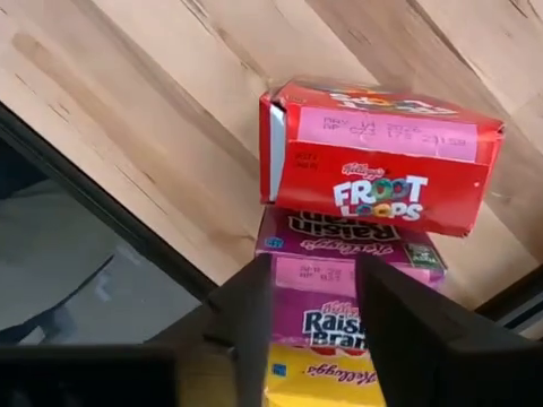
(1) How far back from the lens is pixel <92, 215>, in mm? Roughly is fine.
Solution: Pixel <92, 215> appears at a camera distance of 279 millimetres.
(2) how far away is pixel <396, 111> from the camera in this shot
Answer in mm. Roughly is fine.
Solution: Relative to the camera, pixel <396, 111> sits at a depth of 123 millimetres.
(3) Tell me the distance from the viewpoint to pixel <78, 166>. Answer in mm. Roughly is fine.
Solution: As far as I can tell, pixel <78, 166> is 267 millimetres from the camera.
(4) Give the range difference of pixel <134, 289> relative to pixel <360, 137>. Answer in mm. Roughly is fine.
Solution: Depth-wise, pixel <134, 289> exceeds pixel <360, 137> by 195 millimetres.
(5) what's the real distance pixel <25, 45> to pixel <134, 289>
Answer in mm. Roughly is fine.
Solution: Going straight from pixel <25, 45> to pixel <134, 289> covers 191 millimetres.
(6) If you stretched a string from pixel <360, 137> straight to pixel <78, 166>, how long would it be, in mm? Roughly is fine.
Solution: Pixel <78, 166> lies at a distance from pixel <360, 137> of about 225 millimetres.
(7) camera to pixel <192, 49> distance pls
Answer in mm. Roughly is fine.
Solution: The camera sees pixel <192, 49> at a depth of 228 millimetres.
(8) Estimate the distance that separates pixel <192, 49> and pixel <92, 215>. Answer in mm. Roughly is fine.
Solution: The distance of pixel <192, 49> from pixel <92, 215> is about 144 millimetres.
